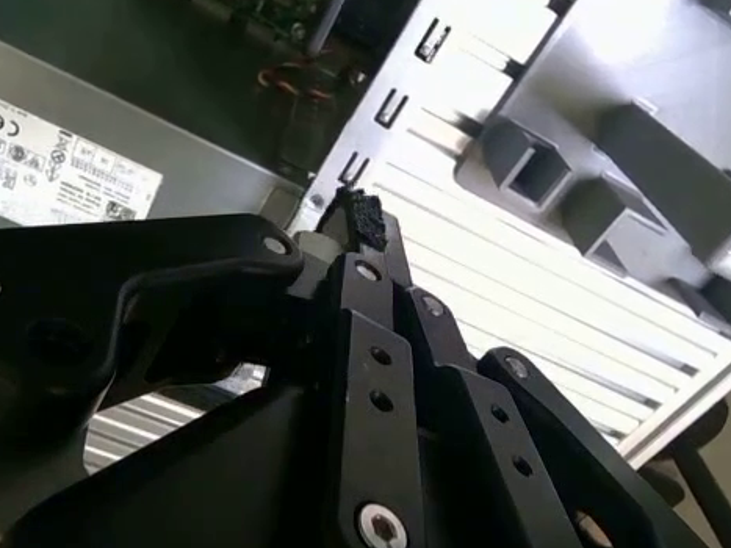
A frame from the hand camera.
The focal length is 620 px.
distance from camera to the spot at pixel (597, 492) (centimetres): 9.8
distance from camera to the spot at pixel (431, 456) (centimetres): 9.0
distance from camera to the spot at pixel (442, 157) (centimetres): 37.2
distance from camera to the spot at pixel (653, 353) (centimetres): 46.9
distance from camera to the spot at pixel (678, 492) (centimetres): 181.4
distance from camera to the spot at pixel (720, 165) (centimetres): 37.4
